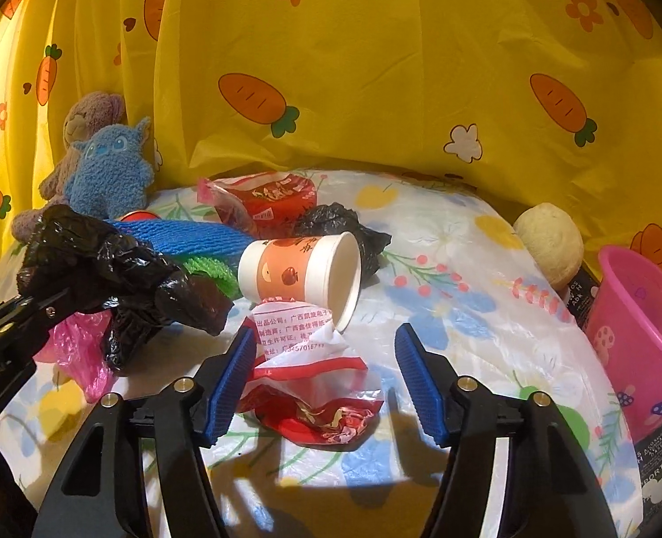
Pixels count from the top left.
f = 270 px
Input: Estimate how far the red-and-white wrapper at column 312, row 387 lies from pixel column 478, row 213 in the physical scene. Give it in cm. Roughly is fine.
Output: around 35 centimetres
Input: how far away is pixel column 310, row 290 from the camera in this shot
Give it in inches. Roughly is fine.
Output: around 7 inches
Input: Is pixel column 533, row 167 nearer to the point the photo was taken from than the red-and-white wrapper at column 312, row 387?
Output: no
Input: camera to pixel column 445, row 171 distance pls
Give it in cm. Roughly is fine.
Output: around 40 centimetres
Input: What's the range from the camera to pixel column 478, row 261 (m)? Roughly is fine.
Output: around 0.27 metres
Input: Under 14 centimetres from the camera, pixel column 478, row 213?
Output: no
